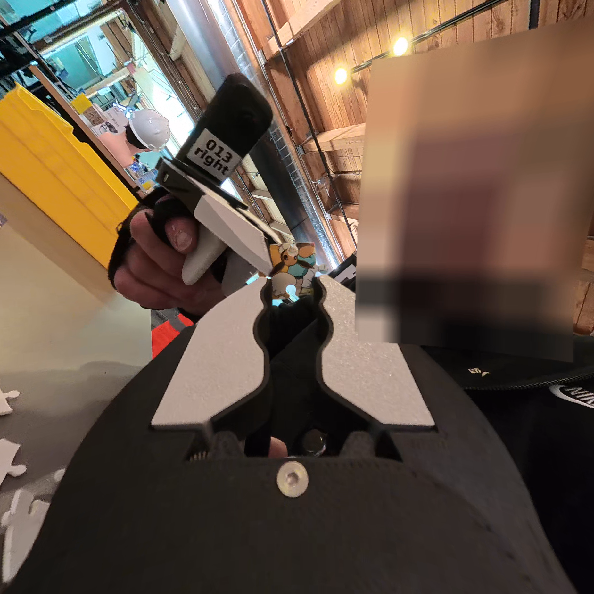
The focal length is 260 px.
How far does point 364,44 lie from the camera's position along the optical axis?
8.822 feet

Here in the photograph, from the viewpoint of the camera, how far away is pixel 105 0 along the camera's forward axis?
4.314 m

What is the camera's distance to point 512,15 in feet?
6.044

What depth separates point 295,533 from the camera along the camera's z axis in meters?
0.042

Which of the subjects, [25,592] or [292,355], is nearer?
[25,592]

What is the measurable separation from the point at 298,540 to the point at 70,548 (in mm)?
39

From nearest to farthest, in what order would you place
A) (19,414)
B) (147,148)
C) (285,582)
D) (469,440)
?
(285,582) → (469,440) → (19,414) → (147,148)

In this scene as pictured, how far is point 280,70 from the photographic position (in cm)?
356.7

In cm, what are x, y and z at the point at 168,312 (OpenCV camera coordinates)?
(-137.3, 17.3, 272.6)

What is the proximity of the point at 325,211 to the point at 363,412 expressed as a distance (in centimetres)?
484.7

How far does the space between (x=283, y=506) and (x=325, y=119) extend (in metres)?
4.511

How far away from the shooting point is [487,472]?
54 mm

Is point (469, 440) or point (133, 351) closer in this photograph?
point (469, 440)

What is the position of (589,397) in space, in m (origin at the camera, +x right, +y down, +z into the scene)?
(0.265, 0.092, 0.236)

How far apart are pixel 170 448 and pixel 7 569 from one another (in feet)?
0.435

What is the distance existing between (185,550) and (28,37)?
648.9 cm

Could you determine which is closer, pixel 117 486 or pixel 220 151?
pixel 117 486

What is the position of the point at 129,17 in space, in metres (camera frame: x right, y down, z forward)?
(-2.905, -4.833, 4.505)

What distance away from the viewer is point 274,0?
3.049m

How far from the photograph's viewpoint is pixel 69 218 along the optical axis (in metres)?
0.407

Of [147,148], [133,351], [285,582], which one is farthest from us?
[147,148]

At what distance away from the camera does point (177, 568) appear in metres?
0.038

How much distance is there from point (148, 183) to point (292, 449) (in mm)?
1953
